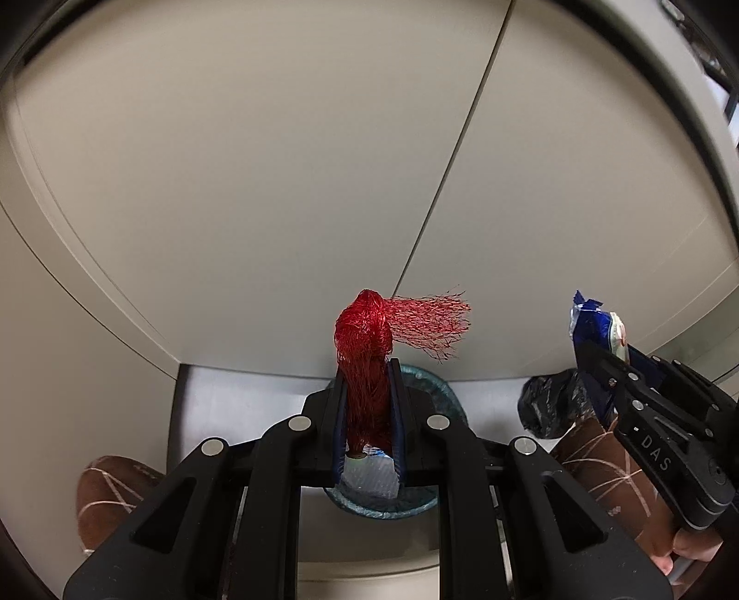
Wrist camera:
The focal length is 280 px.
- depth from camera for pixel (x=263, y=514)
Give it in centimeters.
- In this image, the depth of pixel (x=263, y=514) is roughly 4.3 cm.
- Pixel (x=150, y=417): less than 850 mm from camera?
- Yep.
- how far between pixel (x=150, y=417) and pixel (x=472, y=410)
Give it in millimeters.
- From pixel (x=150, y=417) to pixel (x=472, y=410) it is 803 mm.
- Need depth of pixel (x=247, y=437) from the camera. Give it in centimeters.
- In camera coordinates, pixel (x=247, y=437) has a depth of 60.7 cm.
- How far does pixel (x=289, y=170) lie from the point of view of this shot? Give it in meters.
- Relative to the camera, pixel (x=289, y=170) sits at a depth of 0.177 m.
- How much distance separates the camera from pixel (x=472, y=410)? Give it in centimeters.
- The depth of pixel (x=472, y=410) is 72.5 cm.
